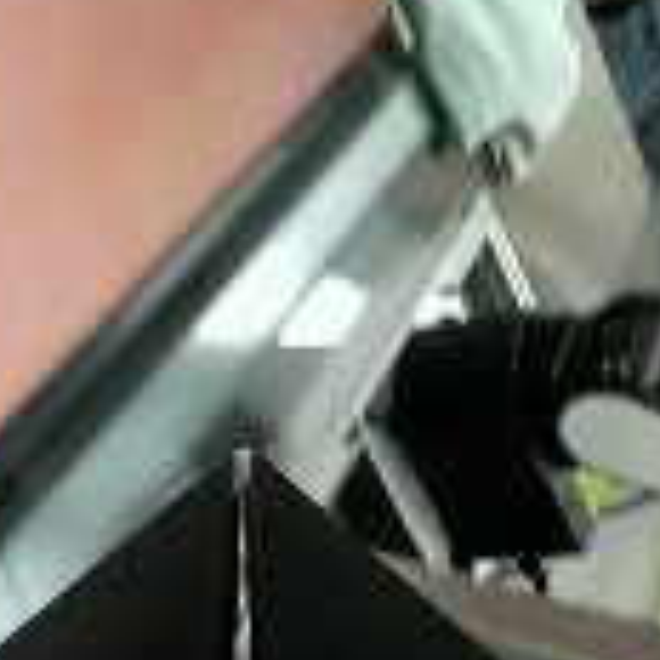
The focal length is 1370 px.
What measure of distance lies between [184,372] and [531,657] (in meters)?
0.21

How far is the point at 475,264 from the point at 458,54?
14.6 centimetres

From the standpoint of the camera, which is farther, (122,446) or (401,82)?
(401,82)

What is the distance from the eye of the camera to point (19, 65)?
22.43 inches

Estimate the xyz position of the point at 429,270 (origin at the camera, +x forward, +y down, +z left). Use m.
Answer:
(0.837, -0.036, -0.060)

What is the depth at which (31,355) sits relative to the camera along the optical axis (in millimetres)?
553

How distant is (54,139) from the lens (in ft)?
1.91

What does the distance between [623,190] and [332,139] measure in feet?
1.53

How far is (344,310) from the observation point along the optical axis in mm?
753

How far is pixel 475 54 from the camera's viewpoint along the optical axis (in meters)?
0.92

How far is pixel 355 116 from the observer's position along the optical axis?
31.83 inches

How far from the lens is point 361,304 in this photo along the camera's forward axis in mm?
770

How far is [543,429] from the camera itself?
705mm

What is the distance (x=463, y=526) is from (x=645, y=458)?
118mm

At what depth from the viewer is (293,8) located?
30.34 inches

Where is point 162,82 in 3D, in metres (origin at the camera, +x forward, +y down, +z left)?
(0.656, -0.120, 0.081)

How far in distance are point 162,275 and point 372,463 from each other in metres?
0.16

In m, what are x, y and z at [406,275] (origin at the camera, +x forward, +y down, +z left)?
(0.823, -0.032, -0.046)

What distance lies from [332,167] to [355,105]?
0.06m
